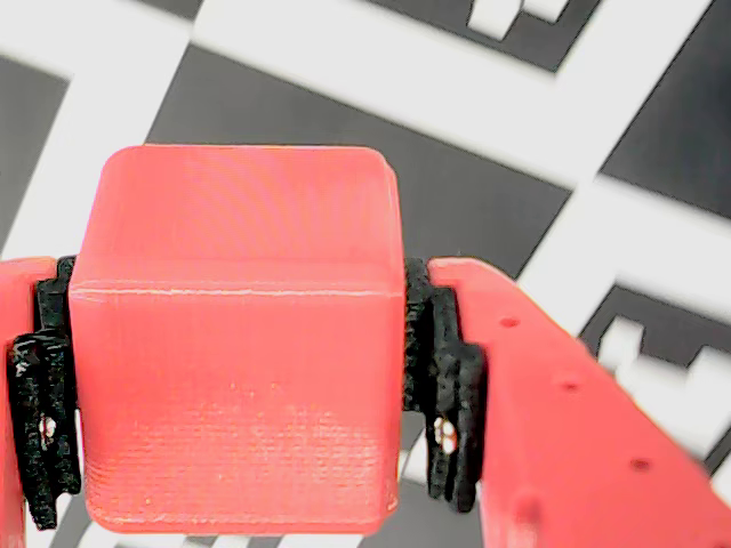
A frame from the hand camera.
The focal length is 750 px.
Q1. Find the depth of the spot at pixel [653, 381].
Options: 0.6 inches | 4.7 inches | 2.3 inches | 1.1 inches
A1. 4.7 inches

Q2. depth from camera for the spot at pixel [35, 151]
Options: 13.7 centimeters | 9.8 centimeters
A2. 9.8 centimeters

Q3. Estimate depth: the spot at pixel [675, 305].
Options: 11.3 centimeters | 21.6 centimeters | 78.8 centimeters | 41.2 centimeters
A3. 11.3 centimeters

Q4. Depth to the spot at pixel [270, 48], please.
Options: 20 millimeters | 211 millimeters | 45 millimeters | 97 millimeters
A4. 97 millimeters

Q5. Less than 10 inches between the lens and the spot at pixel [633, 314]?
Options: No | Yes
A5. Yes

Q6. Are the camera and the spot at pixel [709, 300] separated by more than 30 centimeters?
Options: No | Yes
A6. No

